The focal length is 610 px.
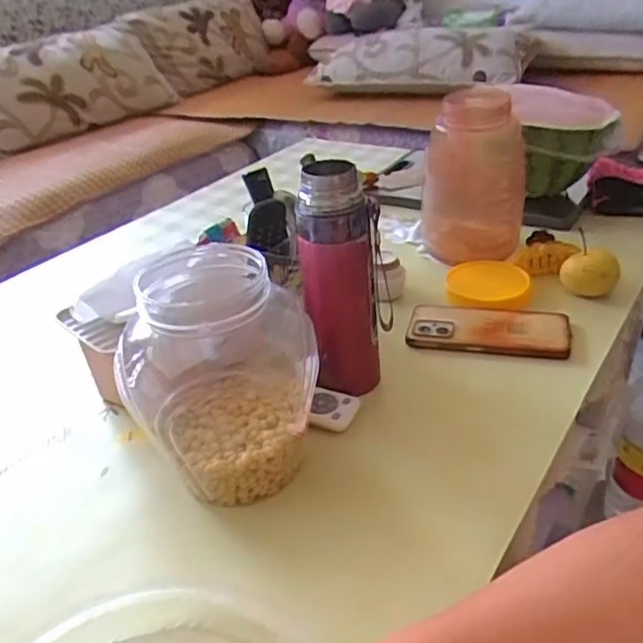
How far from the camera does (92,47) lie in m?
1.897

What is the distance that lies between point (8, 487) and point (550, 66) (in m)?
2.073

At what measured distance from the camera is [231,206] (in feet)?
3.500

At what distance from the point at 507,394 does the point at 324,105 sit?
67.45 inches

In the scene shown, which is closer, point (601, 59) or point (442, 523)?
point (442, 523)

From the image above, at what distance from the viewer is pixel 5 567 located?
462 mm

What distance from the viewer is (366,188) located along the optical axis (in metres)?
1.000

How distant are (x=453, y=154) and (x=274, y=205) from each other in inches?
11.05

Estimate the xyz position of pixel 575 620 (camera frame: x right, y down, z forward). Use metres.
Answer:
(0.121, 0.143, 0.292)

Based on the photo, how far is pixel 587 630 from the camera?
291 mm

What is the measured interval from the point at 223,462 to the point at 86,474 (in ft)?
0.495

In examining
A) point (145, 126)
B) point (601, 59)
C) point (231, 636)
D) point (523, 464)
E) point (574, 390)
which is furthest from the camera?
point (601, 59)

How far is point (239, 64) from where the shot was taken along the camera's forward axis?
222.7 cm

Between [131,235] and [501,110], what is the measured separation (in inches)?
24.89

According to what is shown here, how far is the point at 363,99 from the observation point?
2007 mm

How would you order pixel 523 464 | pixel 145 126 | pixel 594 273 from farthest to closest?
pixel 145 126
pixel 594 273
pixel 523 464

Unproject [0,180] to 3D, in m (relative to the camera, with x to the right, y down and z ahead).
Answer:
(-0.814, -0.356, 1.550)

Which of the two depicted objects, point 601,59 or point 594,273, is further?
point 601,59

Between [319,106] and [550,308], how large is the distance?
1602mm

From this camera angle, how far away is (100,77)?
177.4cm

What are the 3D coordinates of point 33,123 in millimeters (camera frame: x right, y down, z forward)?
(-785, -540, 1668)

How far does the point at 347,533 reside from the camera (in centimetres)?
46.3

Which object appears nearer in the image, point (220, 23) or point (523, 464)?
point (523, 464)
